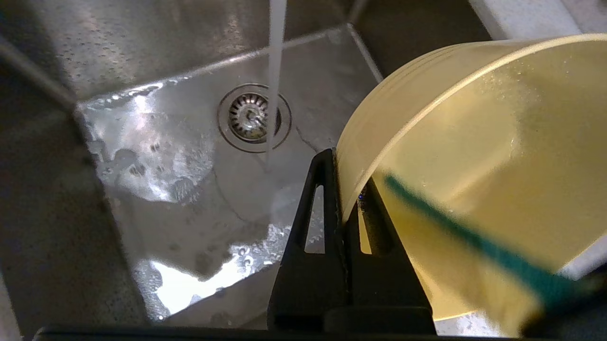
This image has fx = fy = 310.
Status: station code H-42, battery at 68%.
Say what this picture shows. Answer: A black gripper holds a pale yellow bowl at a metal sink while water runs.
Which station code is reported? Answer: The station code is H-42.
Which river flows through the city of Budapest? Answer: The Danube
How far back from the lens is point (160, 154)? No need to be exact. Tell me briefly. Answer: About 48 cm from the camera.
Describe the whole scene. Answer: A stream of water falls into a wet metal sink with a round drain. Beside it, a black gripper holds the rim of a pale yellow bowl, and a blurry green and tan object is at the bowl's opening. Part of a light countertop shows at the edge.
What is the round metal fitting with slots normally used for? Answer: It lets water drain away while catching bits of food and debris.
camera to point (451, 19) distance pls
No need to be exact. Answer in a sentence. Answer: Its depth is about 41 cm.
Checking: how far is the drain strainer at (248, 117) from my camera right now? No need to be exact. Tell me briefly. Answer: 53 cm from the camera.
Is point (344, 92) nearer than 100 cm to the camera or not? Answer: Yes
